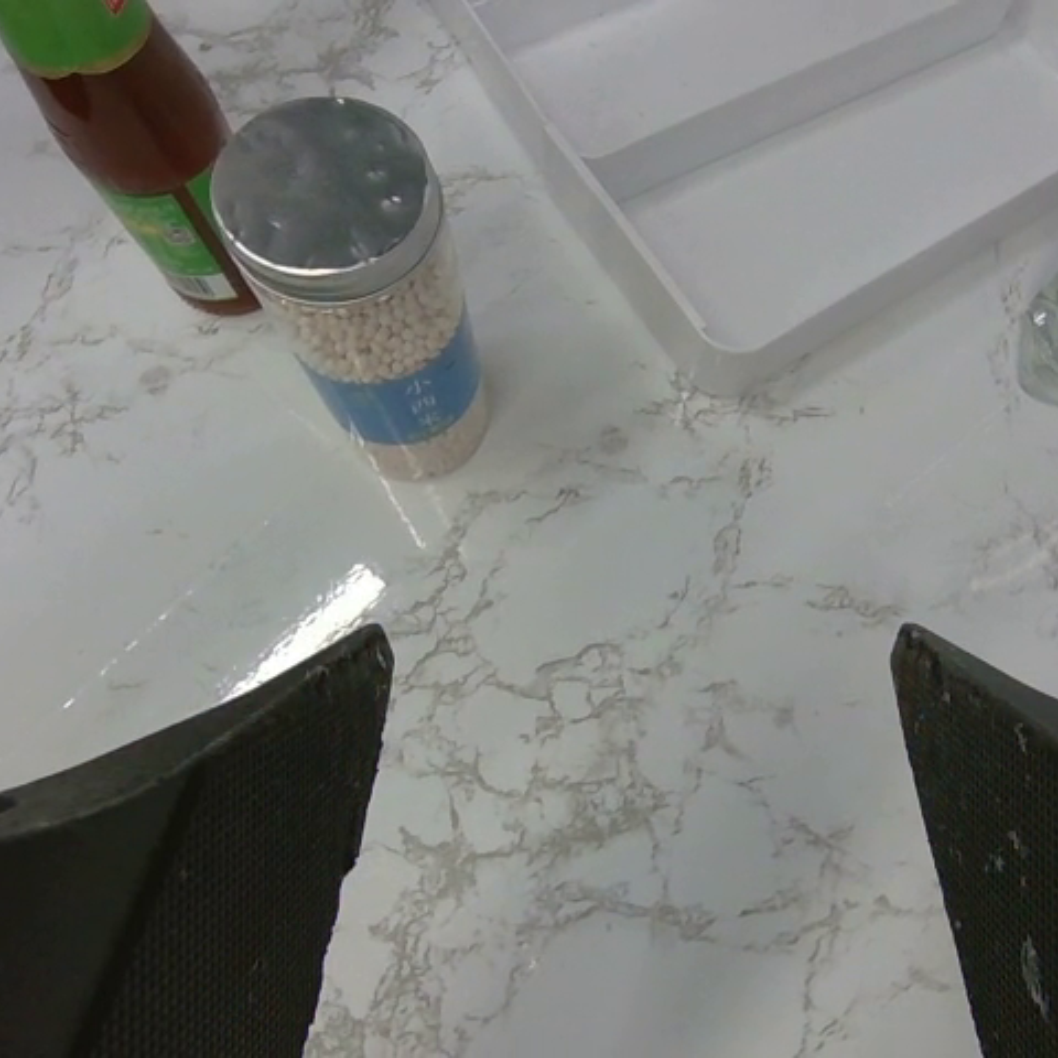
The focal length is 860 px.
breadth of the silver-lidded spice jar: 5.0 cm
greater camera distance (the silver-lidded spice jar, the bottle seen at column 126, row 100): The bottle
